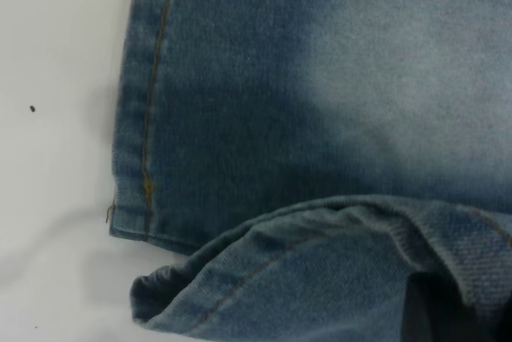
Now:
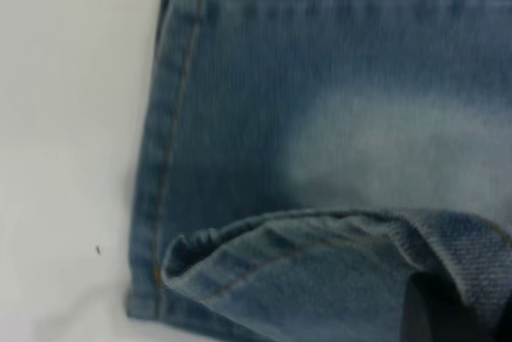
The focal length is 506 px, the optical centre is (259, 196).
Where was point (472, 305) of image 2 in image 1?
on the gripper
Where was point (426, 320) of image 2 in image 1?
on the gripper
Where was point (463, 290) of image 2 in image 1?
on the gripper
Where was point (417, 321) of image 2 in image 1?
on the gripper
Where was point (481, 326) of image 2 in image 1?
on the gripper
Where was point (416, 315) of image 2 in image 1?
on the gripper
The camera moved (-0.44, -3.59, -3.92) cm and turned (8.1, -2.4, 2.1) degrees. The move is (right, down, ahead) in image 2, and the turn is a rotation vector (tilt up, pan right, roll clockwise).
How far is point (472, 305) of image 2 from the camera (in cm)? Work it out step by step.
Same point in image 1: it moves with the camera, so can't triangulate
Estimated depth ≈ 10.9 cm
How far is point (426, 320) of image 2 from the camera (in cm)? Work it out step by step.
Same point in image 1: it moves with the camera, so can't triangulate
Estimated depth ≈ 10.5 cm
